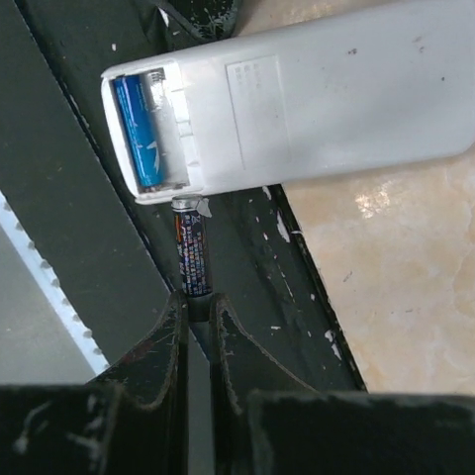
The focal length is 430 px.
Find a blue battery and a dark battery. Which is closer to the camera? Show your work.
Blue battery: pixel (129, 83), depth ≈ 16.1 cm
Dark battery: pixel (192, 244), depth ≈ 13.4 cm
Compare the depths: 13.4 < 16.1
Answer: dark battery
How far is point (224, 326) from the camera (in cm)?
10.8
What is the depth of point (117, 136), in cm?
16.9
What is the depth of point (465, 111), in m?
0.14
